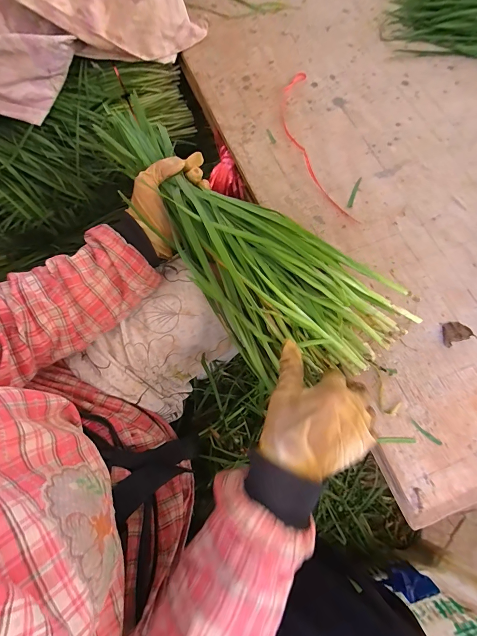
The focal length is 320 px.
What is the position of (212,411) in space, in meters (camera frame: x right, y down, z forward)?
(-0.053, 0.186, 0.633)

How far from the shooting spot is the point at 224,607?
226mm

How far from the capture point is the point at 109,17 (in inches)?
20.02

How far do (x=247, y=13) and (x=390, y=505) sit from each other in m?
1.026

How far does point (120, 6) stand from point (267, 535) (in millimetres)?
738

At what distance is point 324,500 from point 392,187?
563 millimetres

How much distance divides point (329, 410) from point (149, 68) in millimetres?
684

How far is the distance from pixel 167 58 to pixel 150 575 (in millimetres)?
757

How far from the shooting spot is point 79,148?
1.950ft

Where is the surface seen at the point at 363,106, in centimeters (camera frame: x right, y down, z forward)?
(20.5, -35.1, 53.7)

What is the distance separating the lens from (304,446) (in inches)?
9.90

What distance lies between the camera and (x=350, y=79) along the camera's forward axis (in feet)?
1.814

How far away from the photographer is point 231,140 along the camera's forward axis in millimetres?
511

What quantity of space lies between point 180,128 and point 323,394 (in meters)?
0.651

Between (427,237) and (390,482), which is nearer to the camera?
(390,482)

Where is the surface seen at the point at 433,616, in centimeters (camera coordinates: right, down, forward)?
(26.2, 40.3, 44.0)

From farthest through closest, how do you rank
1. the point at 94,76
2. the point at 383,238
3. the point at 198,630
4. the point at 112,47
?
the point at 94,76, the point at 112,47, the point at 383,238, the point at 198,630

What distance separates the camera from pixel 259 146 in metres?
0.507

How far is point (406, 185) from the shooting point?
0.486 metres

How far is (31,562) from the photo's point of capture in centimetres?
18.2

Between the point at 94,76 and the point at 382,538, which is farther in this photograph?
the point at 382,538

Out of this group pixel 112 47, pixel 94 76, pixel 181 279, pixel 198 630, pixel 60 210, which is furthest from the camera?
pixel 60 210

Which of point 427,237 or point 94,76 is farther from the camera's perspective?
point 94,76
